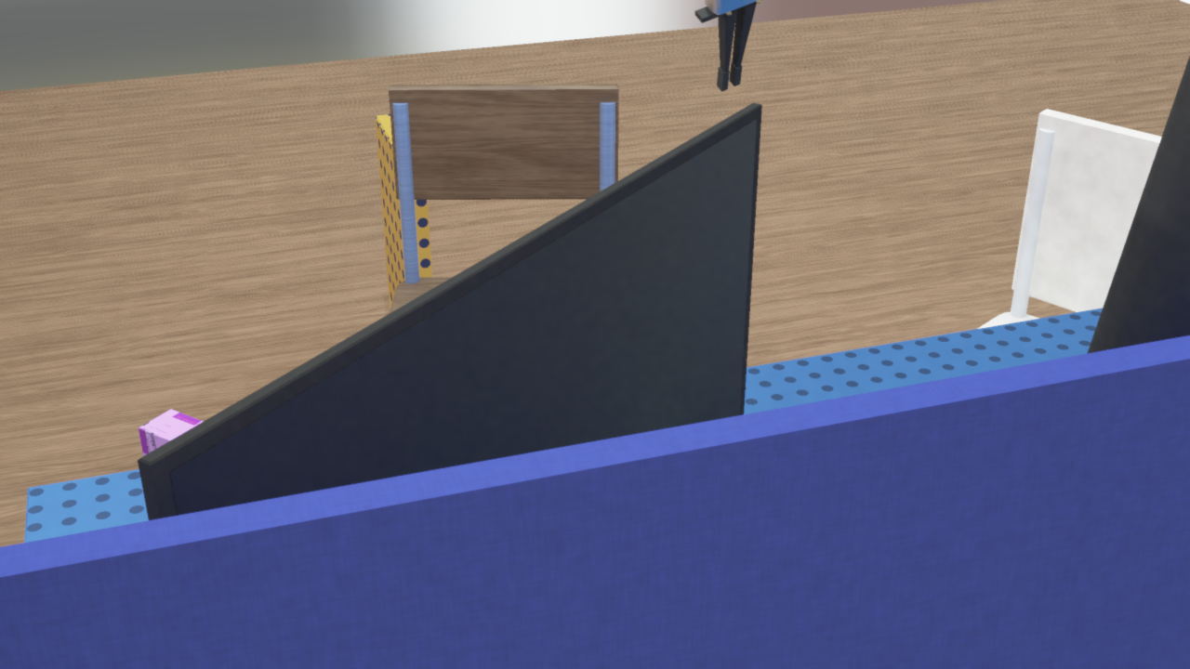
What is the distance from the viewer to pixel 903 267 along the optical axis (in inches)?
150.07

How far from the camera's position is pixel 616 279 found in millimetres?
885

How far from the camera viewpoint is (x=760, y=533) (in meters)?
0.620

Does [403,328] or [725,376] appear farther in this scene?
[725,376]

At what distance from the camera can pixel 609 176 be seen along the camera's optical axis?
8.375ft

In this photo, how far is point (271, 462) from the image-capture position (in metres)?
0.643

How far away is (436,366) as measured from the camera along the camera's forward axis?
0.738 metres

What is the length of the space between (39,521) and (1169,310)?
1065 mm

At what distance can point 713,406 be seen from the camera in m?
1.072

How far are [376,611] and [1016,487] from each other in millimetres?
311

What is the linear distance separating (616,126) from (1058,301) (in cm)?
86.2

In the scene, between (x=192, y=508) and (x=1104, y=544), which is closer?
(x=192, y=508)

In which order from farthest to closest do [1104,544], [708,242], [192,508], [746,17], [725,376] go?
[746,17] > [725,376] > [708,242] > [1104,544] > [192,508]

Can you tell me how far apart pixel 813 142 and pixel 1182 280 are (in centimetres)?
390.3

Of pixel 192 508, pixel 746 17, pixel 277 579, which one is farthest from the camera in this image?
pixel 746 17

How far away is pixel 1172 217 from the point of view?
34.16 inches

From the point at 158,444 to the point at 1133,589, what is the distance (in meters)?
0.806

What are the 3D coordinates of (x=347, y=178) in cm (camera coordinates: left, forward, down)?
(80.2, 441.2, -50.4)

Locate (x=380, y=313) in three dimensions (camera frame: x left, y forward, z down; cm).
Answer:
(55.9, 355.7, -5.5)

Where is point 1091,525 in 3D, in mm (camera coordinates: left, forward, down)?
(-251, 690, 97)

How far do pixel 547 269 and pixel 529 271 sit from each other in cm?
1.9

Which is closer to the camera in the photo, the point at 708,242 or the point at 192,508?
the point at 192,508

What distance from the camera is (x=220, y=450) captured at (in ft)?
2.008
